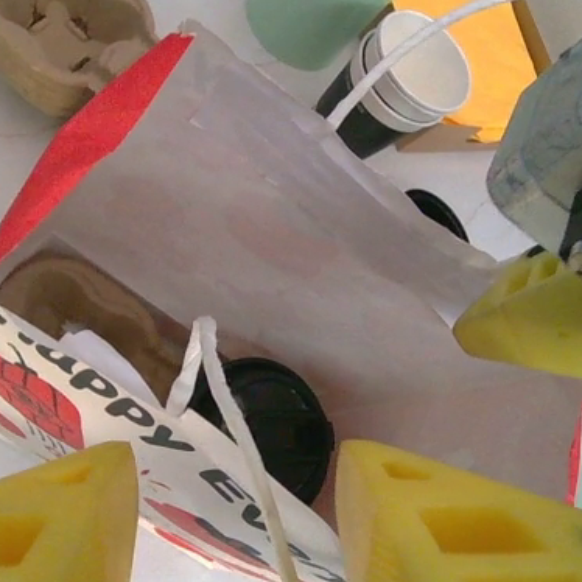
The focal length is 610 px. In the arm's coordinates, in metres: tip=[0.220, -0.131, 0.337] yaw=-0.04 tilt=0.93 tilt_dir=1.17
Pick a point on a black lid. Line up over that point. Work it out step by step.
Black lid: pixel (279, 405)
Spot straight below the gripper: (6, 496)
Gap right in the picture ≈ 0.122 m
Gap up in the picture ≈ 0.045 m
Picture right, in the arm's axes = (cos(yaw), sin(yaw)) = (cos(-0.04), sin(-0.04)) = (0.999, -0.040)
Picture up, in the arm's axes = (-sin(yaw), cos(yaw)) = (0.040, 0.999)
Move = gap right × picture right + gap up × picture up = 0.122 × (0.999, -0.040) + 0.045 × (0.040, 0.999) = (0.124, 0.040) m
New position = tip + move = (0.220, -0.131) + (0.124, 0.040) = (0.344, -0.091) m
Length of the move = √(0.124² + 0.040²) = 0.130 m
Lined up to begin with (within 0.02 m)? 0.130 ≥ 0.02, so no
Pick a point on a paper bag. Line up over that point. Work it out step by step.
Paper bag: pixel (196, 184)
Spot straight below the gripper: (6, 496)
Gap right in the picture ≈ 0.047 m
Gap up in the picture ≈ 0.130 m
Picture right, in the arm's axes = (cos(yaw), sin(yaw)) = (cos(-0.04), sin(-0.04)) = (0.999, -0.040)
Picture up, in the arm's axes = (-sin(yaw), cos(yaw)) = (0.040, 0.999)
Move = gap right × picture right + gap up × picture up = 0.047 × (0.999, -0.040) + 0.130 × (0.040, 0.999) = (0.052, 0.128) m
New position = tip + move = (0.220, -0.131) + (0.052, 0.128) = (0.272, -0.003) m
Length of the move = √(0.052² + 0.128²) = 0.138 m
Lined up to begin with (within 0.02 m)? 0.138 ≥ 0.02, so no
